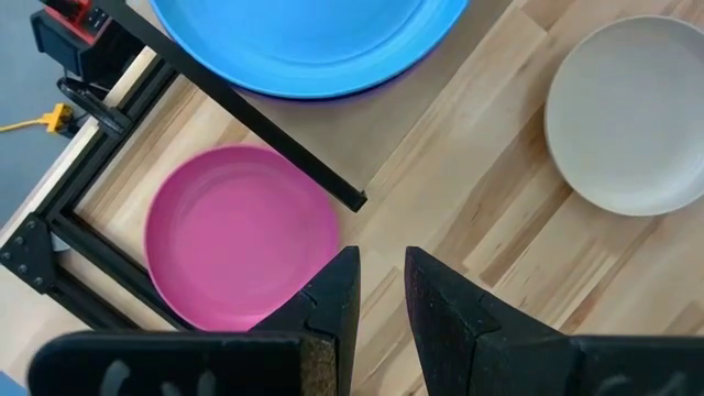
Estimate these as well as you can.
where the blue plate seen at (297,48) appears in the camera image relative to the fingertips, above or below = above
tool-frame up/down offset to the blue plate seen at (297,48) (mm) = up: 68
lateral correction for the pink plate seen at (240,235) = left
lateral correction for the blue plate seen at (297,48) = left
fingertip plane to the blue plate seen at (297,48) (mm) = 135
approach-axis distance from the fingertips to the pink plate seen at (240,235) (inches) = 9.8
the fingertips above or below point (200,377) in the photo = above
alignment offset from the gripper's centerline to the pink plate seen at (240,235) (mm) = left: 133, down: 110
